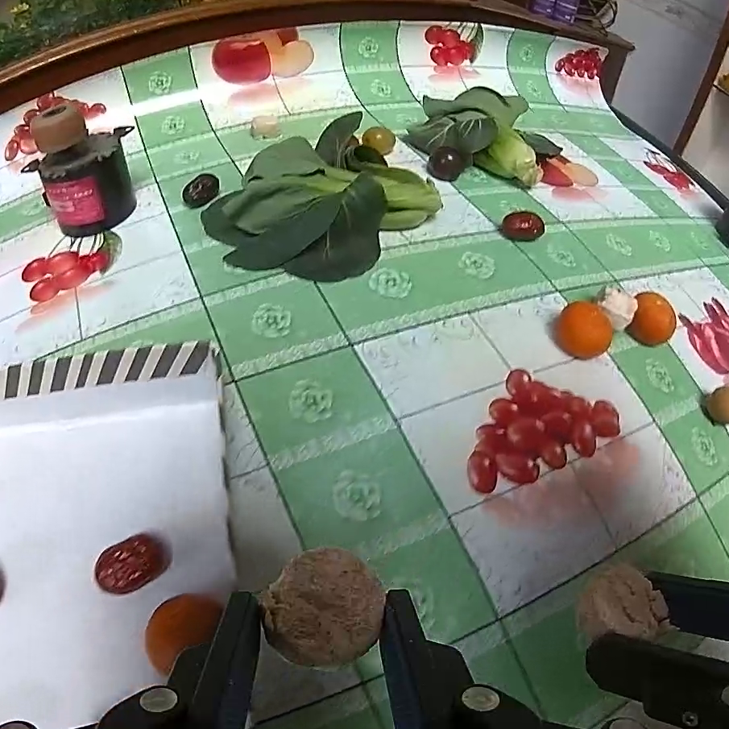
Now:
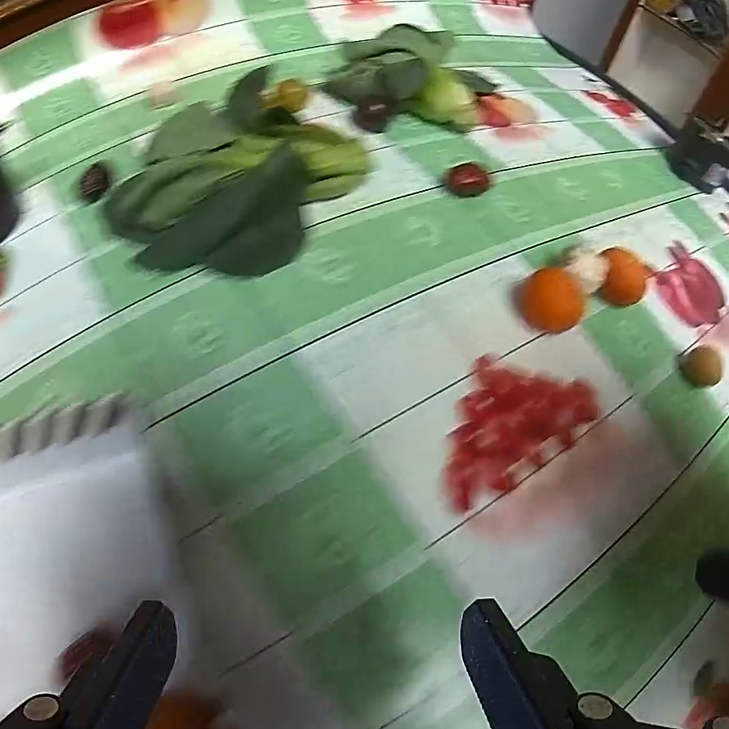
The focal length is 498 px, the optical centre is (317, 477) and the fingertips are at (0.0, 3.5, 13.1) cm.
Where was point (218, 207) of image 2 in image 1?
[303, 223]
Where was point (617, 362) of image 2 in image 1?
[641, 392]
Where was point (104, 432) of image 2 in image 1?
[184, 375]
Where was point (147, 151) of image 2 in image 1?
[248, 170]
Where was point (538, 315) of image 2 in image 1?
[568, 341]
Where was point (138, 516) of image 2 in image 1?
[197, 454]
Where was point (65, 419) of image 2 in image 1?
[153, 355]
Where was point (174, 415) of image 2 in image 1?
[241, 380]
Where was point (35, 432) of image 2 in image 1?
[123, 363]
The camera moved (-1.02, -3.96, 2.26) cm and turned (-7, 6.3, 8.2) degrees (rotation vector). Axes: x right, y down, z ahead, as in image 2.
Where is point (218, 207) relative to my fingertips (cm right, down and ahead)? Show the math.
In image 1: (303, 223)
Lens distortion: large, but it has little effect on this depth
Corrected for the turn = (303, 223) rotated by (7, -6.3, -8.2) degrees = (201, 146)
Shift in y = 146 - 207 = -61 px
Pixels from centre = 146 - 477 = -331 px
Depth = (focal length × move down - pixels from centre × move ahead) / shift = (498 × (-3.96) - (-331) × 2.26) / (-61) = (-1972.08 - (-748.06)) / (-61) = -1224.02 / (-61) = 20.1 cm
Right of the camera ≈ -4.5 cm
Down from the camera ≈ -12.4 cm
Offset = (right, down, depth) - fingertips = (-4.5, -12.4, 20.1) - (0.0, 3.5, 13.1) = (-4.5, -15.9, 7.0) cm
Would closing now pinch that exact spot? no
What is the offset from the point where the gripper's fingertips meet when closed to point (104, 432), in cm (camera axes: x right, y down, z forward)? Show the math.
In image 1: (184, 375)
Lens distortion: large, but it has little effect on this depth
Corrected for the turn = (184, 375) rotated by (7, -6.3, -8.2) degrees = (99, 330)
Shift in y = 330 - 432 = -102 px
Pixels from centre = 330 - 477 = -147 px
Depth = (focal length × move down - pixels from centre × move ahead) / shift = (498 × (-3.96) - (-147) × 2.26) / (-102) = (-1972.08 - (-332.22)) / (-102) = -1639.86 / (-102) = 16.1 cm
Right of the camera ≈ -7.4 cm
Down from the camera ≈ -1.6 cm
Offset = (right, down, depth) - fingertips = (-7.4, -1.6, 16.1) - (0.0, 3.5, 13.1) = (-7.4, -5.1, 3.0) cm
Would closing now pinch that exact spot? no
